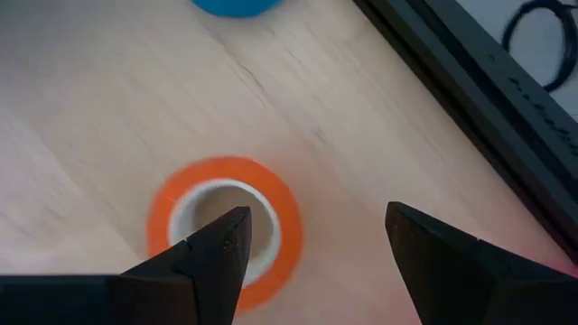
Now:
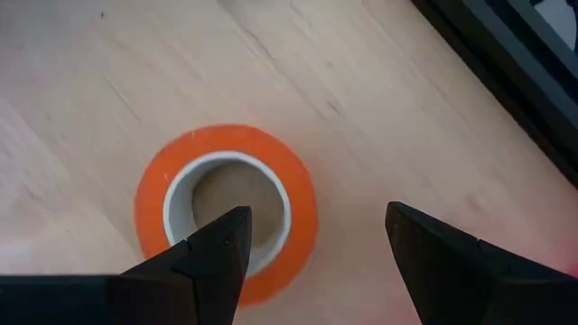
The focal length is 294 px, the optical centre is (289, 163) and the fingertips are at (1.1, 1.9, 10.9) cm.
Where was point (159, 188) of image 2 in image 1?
[166, 211]
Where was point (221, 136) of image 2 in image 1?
[220, 166]
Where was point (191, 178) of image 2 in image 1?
[194, 202]
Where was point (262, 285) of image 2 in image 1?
[254, 294]
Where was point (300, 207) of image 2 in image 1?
[288, 227]
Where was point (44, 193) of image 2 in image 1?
[63, 212]
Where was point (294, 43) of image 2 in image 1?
[285, 80]
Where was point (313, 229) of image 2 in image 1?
[300, 245]
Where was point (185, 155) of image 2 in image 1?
[189, 182]
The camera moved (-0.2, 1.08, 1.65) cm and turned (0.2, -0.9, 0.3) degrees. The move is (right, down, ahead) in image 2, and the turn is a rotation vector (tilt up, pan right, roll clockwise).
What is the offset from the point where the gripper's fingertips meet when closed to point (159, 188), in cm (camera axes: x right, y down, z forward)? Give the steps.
Same point in image 1: (166, 211)
Lens distortion: small
Without the rotation = (166, 211) rotated by (-0.2, 0.9, -0.3) degrees = (172, 212)
Parallax in y = 212 - 188 = 24 px
Pixels from centre = 212 - 163 = 49 px
Depth = (focal length * move down - pixels from centre * move ahead) / parallax = (294 * 1.08 - 49 * 1.65) / 24 = (317.52 - 80.85) / 24 = 236.67 / 24 = 9.9 cm
Right of the camera = (x - centre x) * depth / focal length = (159 - 289) * 9.9 / 294 = -4.4 cm
Down from the camera = (y - centre y) * depth / focal length = (188 - 163) * 9.9 / 294 = 0.8 cm
From the fingertips = (right, down, depth) - fingertips = (-4.4, 0.8, 9.9) - (1.1, 1.9, 10.9) = (-5.5, -1.1, -1.0) cm
Between the fingers? no
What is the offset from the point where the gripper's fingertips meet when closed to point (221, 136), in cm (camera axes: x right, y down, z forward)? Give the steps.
Same point in image 1: (220, 166)
Lens distortion: small
Without the rotation = (220, 166) rotated by (-0.2, 0.9, -0.3) degrees = (225, 167)
Parallax in y = 167 - 136 = 31 px
Pixels from centre = 167 - 163 = 4 px
Depth = (focal length * move down - pixels from centre * move ahead) / parallax = (294 * 1.08 - 4 * 1.65) / 31 = (317.52 - 6.6) / 31 = 310.92 / 31 = 10.0 cm
Right of the camera = (x - centre x) * depth / focal length = (221 - 289) * 10.0 / 294 = -2.3 cm
Down from the camera = (y - centre y) * depth / focal length = (136 - 163) * 10.0 / 294 = -0.9 cm
From the fingertips = (right, down, depth) - fingertips = (-2.3, -0.9, 10.0) - (1.1, 1.9, 10.9) = (-3.4, -2.8, -0.9) cm
Between the fingers? no
